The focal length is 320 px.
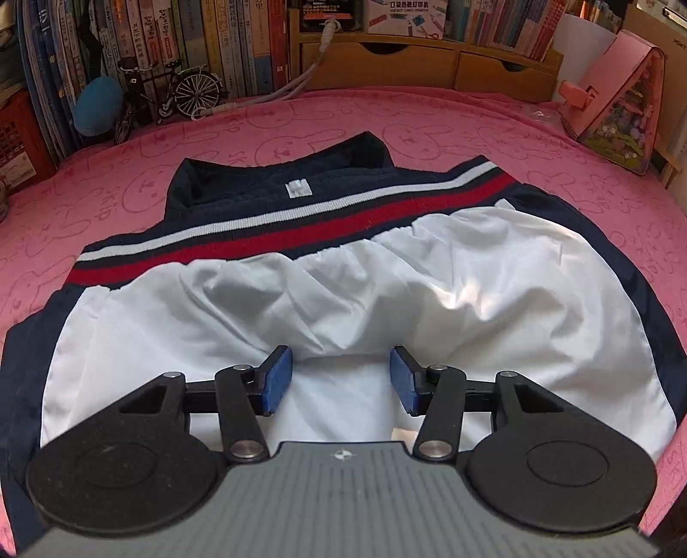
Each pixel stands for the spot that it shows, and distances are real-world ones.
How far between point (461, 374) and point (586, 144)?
1.676ft

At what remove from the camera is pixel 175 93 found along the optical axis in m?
0.32

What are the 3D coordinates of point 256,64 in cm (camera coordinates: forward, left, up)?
(35.1, 11.6, 28.7)

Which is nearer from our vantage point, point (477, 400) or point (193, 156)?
point (477, 400)

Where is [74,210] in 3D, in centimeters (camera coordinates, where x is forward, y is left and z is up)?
(23.5, 27.1, 6.9)

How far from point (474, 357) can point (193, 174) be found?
0.691 ft

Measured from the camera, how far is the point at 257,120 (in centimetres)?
32.9

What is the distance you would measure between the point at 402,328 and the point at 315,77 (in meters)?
0.36

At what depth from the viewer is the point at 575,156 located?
0.34 m

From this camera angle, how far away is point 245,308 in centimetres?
13.4

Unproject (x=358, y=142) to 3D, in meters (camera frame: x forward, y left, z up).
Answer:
(0.246, -0.013, 0.111)

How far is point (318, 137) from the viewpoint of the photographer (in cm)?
30.5

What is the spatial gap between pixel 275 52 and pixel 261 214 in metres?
0.31

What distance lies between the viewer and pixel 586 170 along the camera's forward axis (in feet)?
1.07

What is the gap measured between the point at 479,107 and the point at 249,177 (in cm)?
34.5

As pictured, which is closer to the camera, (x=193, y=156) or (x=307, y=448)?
(x=307, y=448)

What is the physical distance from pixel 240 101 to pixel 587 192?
1.470 ft

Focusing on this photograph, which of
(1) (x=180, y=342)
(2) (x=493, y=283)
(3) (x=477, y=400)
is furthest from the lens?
(2) (x=493, y=283)

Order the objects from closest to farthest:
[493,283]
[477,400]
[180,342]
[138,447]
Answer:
[138,447] → [477,400] → [180,342] → [493,283]

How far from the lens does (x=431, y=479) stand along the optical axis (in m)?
0.05

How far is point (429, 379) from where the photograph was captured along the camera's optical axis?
3.90 inches

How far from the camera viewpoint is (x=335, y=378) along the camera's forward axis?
5.35 inches

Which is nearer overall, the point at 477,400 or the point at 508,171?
the point at 477,400
